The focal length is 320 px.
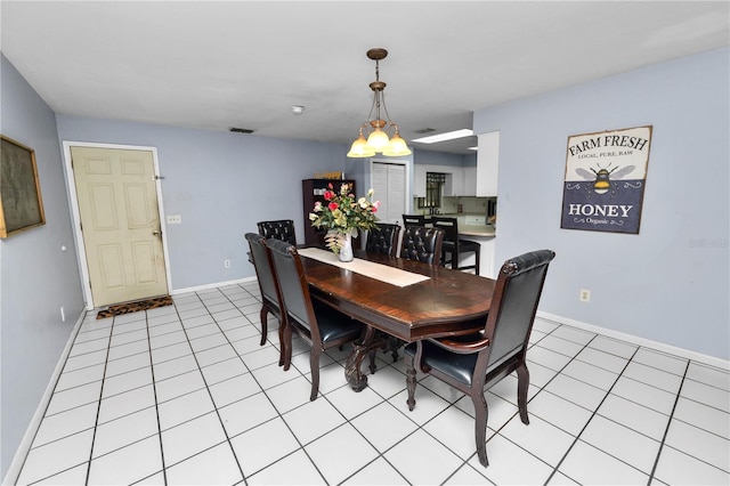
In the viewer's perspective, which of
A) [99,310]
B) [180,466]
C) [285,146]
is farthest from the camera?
[285,146]

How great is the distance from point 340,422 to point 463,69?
2.59 m

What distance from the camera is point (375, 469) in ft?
5.02

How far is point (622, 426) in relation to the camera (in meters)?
1.78

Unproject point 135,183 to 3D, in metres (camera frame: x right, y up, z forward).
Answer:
(-2.83, 0.74, 3.90)

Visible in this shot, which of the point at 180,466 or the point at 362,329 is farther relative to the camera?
the point at 362,329

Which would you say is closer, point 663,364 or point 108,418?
point 108,418

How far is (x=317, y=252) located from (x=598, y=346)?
2643 mm

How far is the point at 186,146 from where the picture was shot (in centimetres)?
417

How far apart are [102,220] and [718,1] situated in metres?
5.44

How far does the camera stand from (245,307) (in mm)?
3766

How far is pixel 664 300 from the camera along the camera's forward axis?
251 cm

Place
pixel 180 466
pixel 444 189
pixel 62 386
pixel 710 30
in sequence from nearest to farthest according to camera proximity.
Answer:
pixel 180 466 < pixel 710 30 < pixel 62 386 < pixel 444 189

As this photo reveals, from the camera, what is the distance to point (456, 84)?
8.97 feet

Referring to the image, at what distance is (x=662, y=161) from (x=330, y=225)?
8.54ft

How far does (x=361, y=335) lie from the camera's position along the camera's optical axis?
216 cm

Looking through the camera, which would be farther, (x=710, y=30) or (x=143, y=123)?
(x=143, y=123)

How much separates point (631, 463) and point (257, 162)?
491 cm

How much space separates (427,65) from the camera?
2.32 metres

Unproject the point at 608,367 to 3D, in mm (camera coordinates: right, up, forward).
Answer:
(1810, -928, 2348)

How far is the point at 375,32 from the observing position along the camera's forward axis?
73.0 inches

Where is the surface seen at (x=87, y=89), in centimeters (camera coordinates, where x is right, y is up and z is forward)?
(-236, 130, 268)

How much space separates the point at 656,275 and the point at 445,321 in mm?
2185
